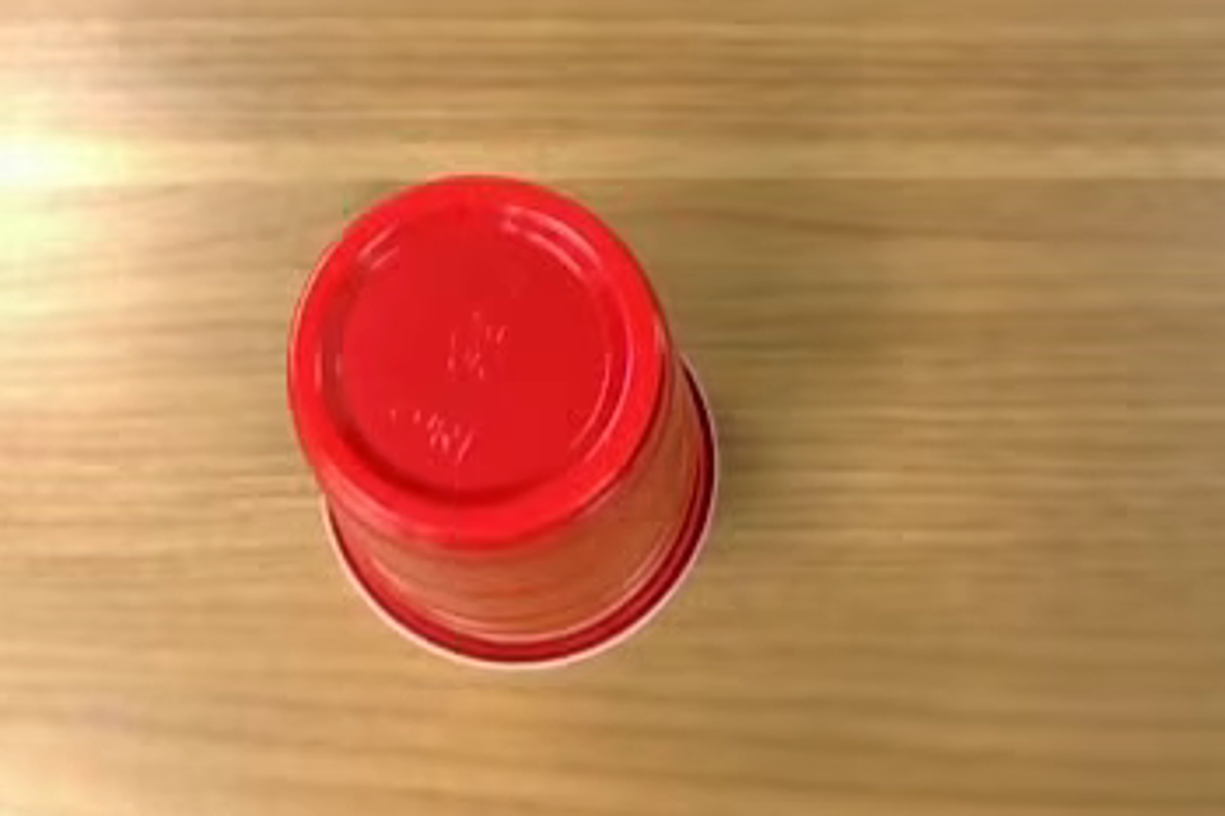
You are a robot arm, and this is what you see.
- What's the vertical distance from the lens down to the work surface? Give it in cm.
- 32.7 cm
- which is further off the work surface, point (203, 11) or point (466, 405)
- point (466, 405)
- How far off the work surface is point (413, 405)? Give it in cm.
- 11.3 cm
